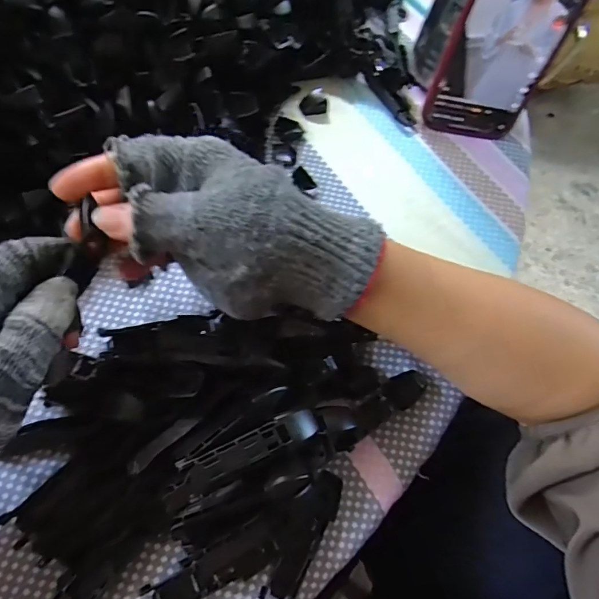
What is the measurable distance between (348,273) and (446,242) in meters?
0.149

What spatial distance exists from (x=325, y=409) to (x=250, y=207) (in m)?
0.130

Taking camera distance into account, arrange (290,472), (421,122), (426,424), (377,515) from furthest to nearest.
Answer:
(421,122) > (426,424) > (377,515) > (290,472)

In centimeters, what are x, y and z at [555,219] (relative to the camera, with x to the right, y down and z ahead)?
(78.7, -25.1, 150.8)

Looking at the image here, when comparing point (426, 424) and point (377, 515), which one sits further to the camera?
point (426, 424)

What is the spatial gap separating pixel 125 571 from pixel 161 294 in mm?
155

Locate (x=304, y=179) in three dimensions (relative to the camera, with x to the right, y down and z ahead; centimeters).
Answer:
(0.2, -9.2, 34.5)

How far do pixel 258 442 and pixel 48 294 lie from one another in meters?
0.113

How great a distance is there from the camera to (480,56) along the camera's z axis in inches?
13.89

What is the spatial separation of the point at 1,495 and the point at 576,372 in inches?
12.18

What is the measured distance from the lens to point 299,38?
0.376 metres

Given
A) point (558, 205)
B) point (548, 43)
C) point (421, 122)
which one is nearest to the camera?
point (548, 43)

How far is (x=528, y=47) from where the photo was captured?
351 mm

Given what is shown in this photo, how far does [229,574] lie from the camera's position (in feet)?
0.752

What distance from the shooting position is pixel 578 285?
144.1 cm

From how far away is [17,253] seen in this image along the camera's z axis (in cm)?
18.5

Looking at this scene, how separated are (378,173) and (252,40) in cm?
13.8

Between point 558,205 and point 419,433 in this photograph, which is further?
point 558,205

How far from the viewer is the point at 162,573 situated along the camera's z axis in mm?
226

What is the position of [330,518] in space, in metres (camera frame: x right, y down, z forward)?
(0.015, 0.117, 0.247)

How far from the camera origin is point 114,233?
0.204m

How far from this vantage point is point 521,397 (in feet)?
0.897
